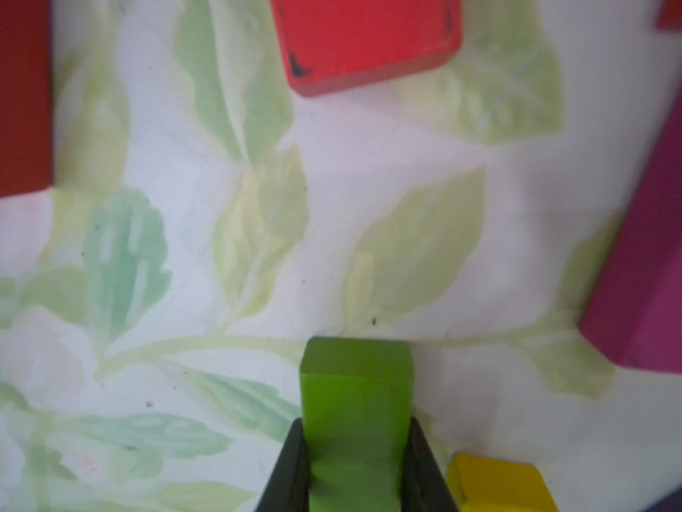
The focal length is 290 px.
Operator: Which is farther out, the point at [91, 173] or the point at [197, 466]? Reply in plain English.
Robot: It would be the point at [197, 466].
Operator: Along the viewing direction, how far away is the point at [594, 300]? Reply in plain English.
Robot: Approximately 7.0 cm.
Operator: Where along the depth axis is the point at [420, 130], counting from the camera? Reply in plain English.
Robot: About 6.4 cm from the camera.
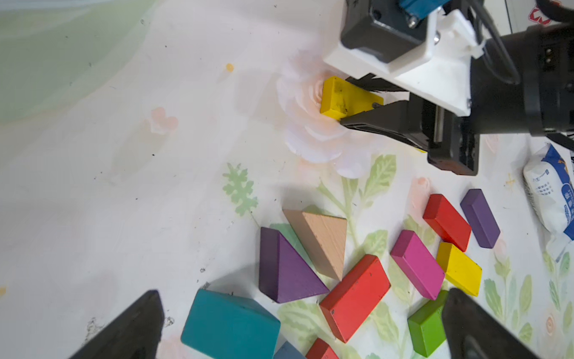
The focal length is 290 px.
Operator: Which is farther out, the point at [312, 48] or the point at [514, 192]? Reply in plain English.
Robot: It would be the point at [514, 192].
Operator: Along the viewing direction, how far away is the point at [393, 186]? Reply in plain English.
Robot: Approximately 28.2 cm.
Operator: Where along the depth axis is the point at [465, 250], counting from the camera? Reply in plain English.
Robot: About 30.9 cm from the camera.
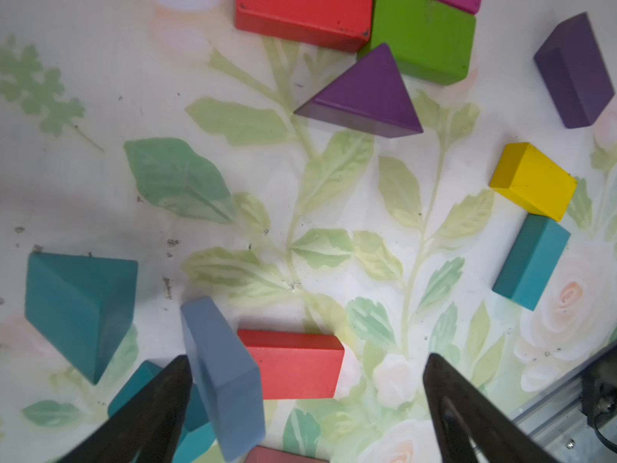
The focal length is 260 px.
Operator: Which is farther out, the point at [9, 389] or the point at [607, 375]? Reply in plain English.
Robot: It would be the point at [607, 375].
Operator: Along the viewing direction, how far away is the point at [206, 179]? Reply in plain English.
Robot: Approximately 12.4 cm.
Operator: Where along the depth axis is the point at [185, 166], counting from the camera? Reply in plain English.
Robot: About 12.1 cm from the camera.
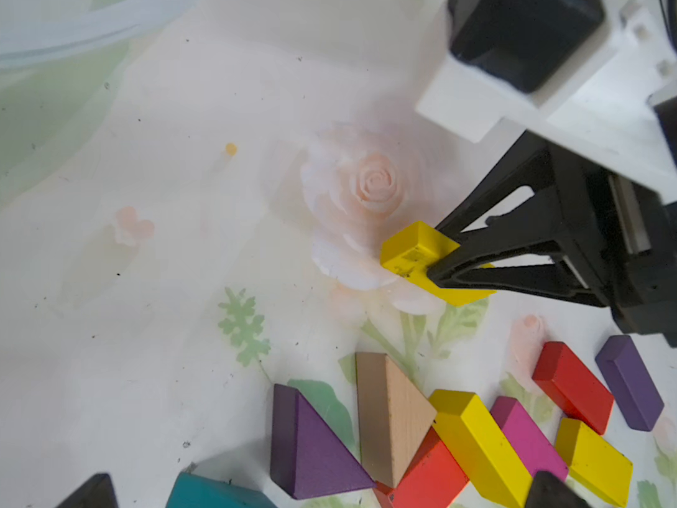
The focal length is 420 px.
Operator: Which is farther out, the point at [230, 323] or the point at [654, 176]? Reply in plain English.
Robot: It would be the point at [230, 323].
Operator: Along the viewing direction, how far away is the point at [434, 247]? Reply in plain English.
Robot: Approximately 21.9 cm.
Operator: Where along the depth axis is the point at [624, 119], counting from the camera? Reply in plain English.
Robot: About 14.0 cm from the camera.
